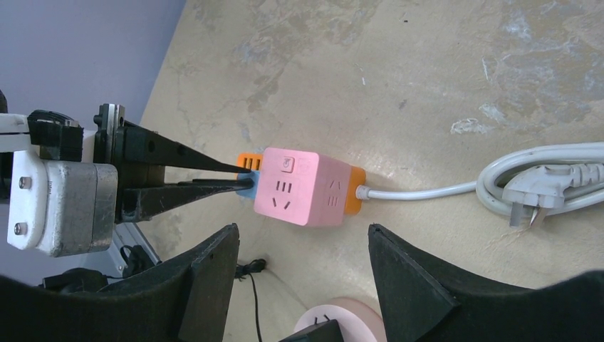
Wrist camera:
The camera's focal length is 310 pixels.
To grab the white plug from the side while staying clear of the pink cube socket, approach from its left or right side, camera's view?
=> right
In the image, which direction should the white plug be nudged to increase its distance from the pink cube socket, right or left?
=> right
